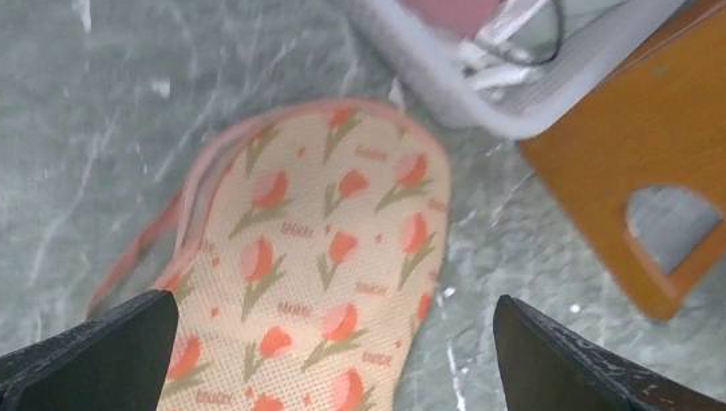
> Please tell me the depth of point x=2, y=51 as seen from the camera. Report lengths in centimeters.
39.1
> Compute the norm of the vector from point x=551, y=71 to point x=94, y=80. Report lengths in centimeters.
33.2
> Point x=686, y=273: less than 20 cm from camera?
No
